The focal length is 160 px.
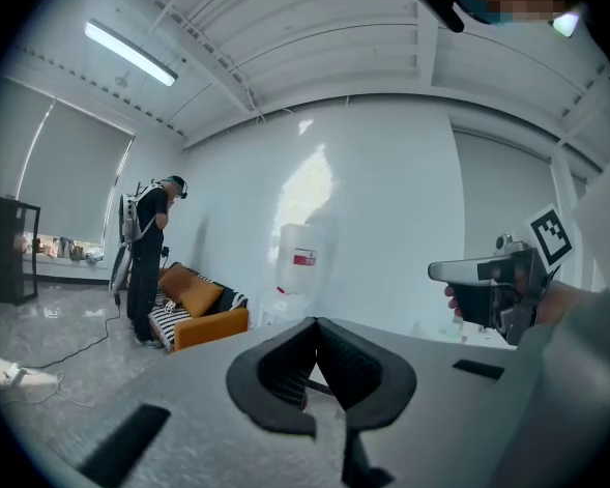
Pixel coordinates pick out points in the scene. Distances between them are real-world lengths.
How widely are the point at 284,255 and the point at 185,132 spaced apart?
3196 millimetres

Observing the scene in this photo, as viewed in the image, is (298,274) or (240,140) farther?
(240,140)

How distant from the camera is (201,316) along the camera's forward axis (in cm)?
123.5

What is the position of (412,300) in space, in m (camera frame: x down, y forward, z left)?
(0.389, 0.883, -0.720)

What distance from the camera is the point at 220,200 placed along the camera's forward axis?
1772mm

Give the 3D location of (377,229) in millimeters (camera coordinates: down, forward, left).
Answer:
(-103, 1033, -512)

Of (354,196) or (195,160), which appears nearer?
(354,196)

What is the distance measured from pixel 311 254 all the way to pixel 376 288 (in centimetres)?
51.3

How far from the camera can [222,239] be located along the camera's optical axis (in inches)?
65.40

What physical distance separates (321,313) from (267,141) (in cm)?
184.7

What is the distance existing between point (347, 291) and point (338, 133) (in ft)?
4.54

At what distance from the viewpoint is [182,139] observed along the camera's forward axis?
7.488 ft

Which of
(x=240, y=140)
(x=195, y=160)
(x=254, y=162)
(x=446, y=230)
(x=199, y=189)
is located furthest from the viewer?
(x=195, y=160)

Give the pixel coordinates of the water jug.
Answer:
[299, 258]

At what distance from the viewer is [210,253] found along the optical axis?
1.72 metres

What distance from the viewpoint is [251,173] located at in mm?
1602

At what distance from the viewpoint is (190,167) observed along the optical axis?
7.648 ft

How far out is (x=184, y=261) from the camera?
6.476 ft
